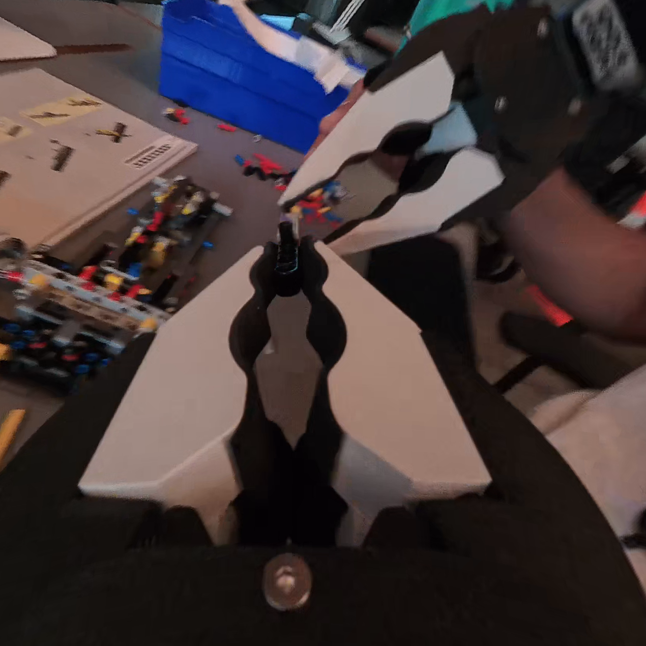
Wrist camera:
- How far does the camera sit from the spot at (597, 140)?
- Maybe 109.7 cm.
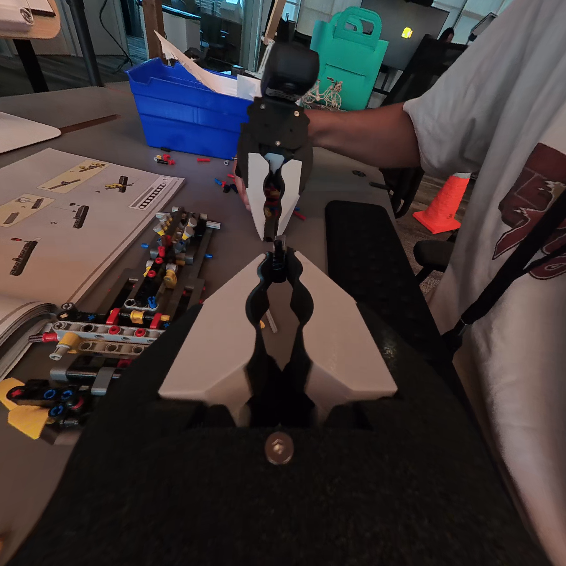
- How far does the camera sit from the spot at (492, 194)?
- Maybe 25.2 cm.
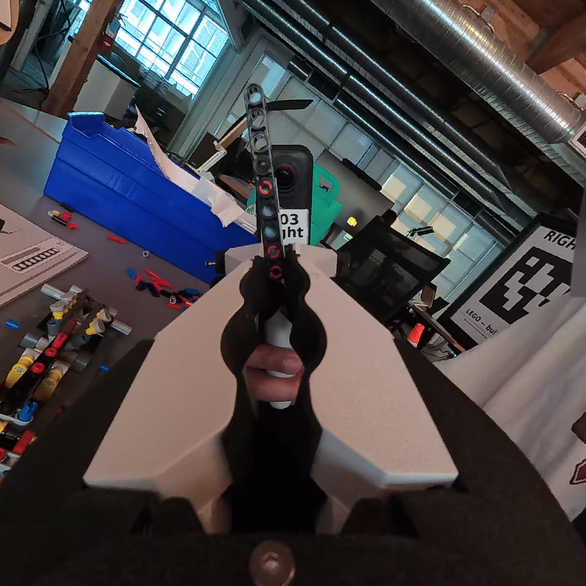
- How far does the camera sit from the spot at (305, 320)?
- Maybe 10.5 cm.
